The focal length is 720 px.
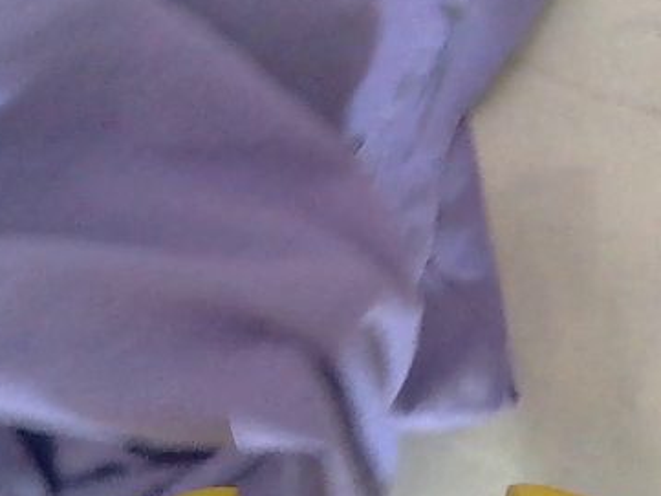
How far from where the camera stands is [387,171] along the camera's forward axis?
0.171m

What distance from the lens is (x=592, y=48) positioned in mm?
169

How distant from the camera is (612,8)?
167 millimetres

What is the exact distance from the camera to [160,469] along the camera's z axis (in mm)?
170

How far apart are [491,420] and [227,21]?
0.373ft

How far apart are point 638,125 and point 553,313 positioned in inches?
1.94

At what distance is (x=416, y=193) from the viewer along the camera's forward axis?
17.5 cm

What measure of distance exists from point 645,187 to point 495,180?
0.035m

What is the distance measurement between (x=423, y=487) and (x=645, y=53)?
0.396ft

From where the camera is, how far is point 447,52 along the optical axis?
160mm

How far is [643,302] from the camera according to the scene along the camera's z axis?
0.169 meters

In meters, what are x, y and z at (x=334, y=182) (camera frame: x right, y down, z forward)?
(0.001, -0.012, 0.134)

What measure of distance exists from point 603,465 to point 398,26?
116 mm

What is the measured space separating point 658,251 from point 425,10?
0.258 ft

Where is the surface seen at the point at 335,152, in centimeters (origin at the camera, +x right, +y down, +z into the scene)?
(0.1, -1.8, 13.5)

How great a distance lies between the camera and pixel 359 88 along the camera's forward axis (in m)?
0.159

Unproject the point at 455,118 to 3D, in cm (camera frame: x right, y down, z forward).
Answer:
(3.0, -3.1, 17.2)

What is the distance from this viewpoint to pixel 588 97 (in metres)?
0.170
